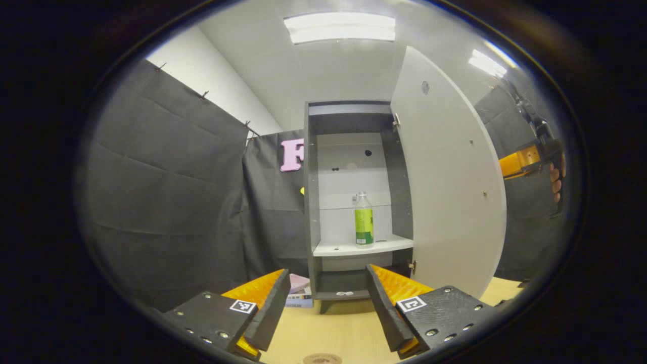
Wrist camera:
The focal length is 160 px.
How far is the pale shelf at 361,247 from where the picture was taken? A rough figure will do. Tell me briefly.
=> Somewhere near 49 centimeters.
Please tell me whether the cabinet door at 447,172 or the spot at pixel 230,281 is farther from the camera. Answer in a sentence.
=> The spot at pixel 230,281, it's more distant.
What's the camera depth reading for the bottle at 363,226? A rough figure will do. Tell me briefly.
=> Depth: 50 centimeters.
How far is the spot at pixel 201,158 from where the picture was taken? A rough figure will do. Answer in a sentence.
=> It's about 81 centimeters away.
What is the depth value of the spot at pixel 407,234? A rough figure will do. Tell me briefly.
=> Somewhere near 52 centimeters.
nearer the camera? the spot at pixel 421,233 or the spot at pixel 337,161
Answer in a sentence.
=> The spot at pixel 421,233 is closer to the camera.
If you measured from the camera, would the spot at pixel 412,231 or the spot at pixel 215,197 be closer? Tell me briefly.
=> Should be the spot at pixel 412,231.
Report the point-to-point distance between the cabinet door at 447,172 and the bottle at 363,226. A rough figure will do. Answer in a sentence.
=> It's about 32 centimeters.
